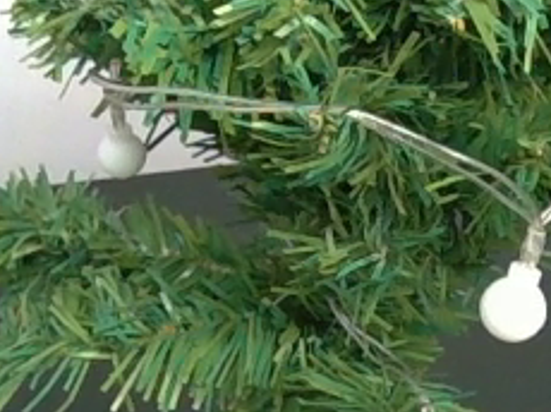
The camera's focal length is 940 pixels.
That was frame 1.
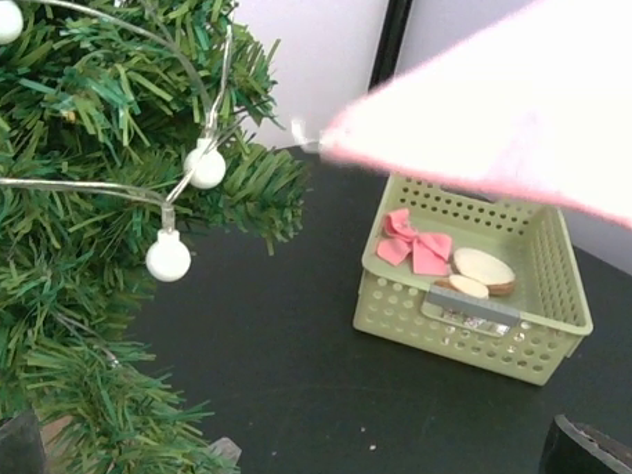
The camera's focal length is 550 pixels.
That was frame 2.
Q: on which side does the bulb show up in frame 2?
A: Left
